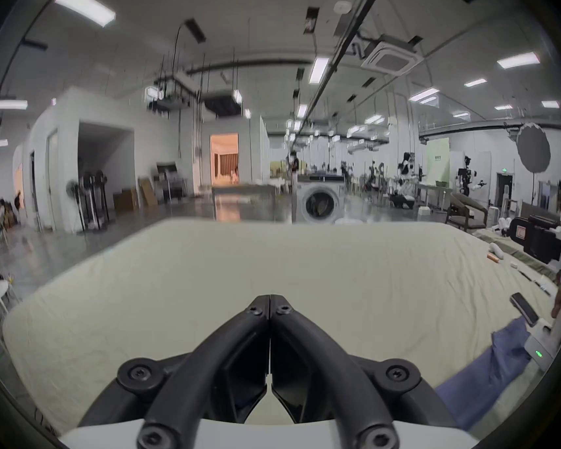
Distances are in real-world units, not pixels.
Q1. Work out how far pixel (305, 162) is from pixel (406, 172). Roughly is fine. Reply in plain English.
A1. 4.6 m

Q2. Work out how far pixel (141, 116) is from pixel (146, 219). Roughly is fine. Reply in plain English.
A2. 3.4 m

Q3. Work out how far pixel (329, 181) is from pixel (281, 245). Roughly is fine. Reply in plain English.
A3. 1.6 m

Q4. depth check: pixel (329, 181) beyond pixel (314, 304)?
A4. yes

Q5. whats closer to the camera pixel (141, 116) or pixel (146, 219)
Reply in plain English.
A5. Pixel (146, 219) is closer.

